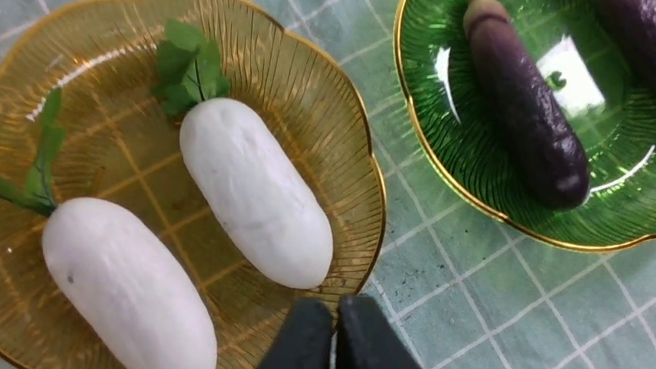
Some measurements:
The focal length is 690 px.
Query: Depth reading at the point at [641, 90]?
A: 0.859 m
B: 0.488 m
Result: B
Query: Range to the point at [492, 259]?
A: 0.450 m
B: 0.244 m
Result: A
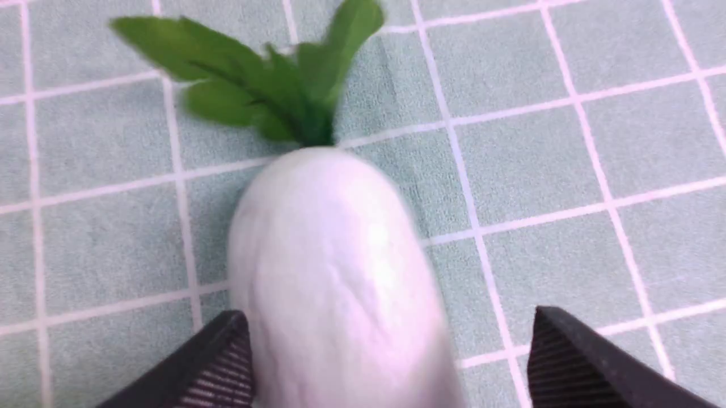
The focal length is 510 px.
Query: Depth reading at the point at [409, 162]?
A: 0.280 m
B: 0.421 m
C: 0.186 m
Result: C
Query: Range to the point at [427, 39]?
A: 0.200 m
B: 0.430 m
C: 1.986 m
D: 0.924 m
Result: A
